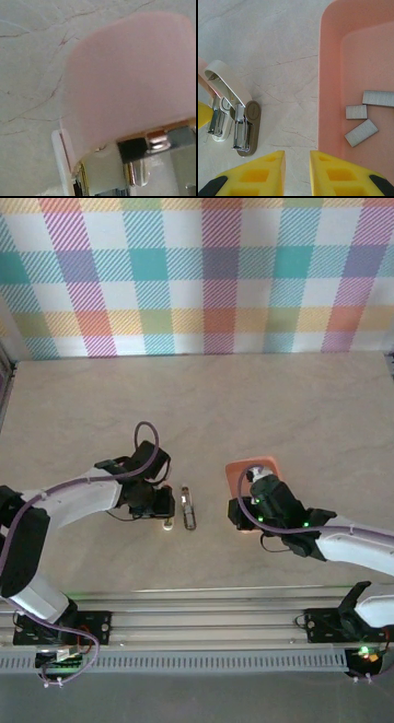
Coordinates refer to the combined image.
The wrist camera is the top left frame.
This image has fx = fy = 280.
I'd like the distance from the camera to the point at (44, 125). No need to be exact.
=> 10 centimetres
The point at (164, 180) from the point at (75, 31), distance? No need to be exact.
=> 7 centimetres
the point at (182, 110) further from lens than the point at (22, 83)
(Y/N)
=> N
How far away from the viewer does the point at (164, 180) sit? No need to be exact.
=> 12 centimetres
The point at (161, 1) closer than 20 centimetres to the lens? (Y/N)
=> Y
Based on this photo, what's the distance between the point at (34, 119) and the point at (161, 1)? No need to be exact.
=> 6 centimetres
